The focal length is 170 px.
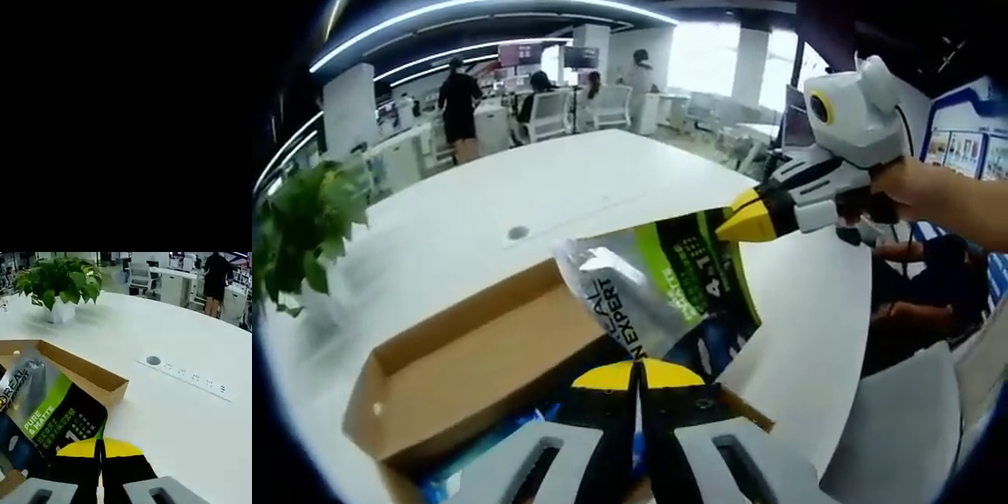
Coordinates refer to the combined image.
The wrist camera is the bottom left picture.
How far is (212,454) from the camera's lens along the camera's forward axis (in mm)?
259

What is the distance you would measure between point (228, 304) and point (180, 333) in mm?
2420

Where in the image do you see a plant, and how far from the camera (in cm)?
[57, 280], 49.0 cm

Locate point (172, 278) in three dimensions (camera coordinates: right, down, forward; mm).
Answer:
(907, -1749, 2494)

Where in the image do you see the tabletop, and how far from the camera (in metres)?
(225, 441), 0.278 metres

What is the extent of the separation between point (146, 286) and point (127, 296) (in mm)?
2284

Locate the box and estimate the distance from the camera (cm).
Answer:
(85, 374), 36.9 cm

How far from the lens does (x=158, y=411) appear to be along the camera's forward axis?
33.4 centimetres

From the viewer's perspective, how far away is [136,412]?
1.088 ft

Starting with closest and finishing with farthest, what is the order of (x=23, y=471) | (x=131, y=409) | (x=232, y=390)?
1. (x=23, y=471)
2. (x=131, y=409)
3. (x=232, y=390)

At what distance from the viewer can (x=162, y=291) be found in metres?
2.739

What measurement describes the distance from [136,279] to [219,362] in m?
3.069

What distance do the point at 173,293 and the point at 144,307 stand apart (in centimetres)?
233.2

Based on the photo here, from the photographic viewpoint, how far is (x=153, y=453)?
0.265m

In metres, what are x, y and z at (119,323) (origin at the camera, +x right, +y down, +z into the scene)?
(-0.023, -0.218, 0.639)

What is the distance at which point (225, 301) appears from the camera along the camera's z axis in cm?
218.0

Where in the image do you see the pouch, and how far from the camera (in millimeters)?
[49, 413], 145 millimeters

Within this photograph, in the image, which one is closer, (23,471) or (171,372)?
(23,471)

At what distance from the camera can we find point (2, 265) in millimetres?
3734

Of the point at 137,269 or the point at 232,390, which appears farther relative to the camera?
the point at 137,269

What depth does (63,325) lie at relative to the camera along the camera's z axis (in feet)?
2.057

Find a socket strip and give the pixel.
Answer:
(185,374)
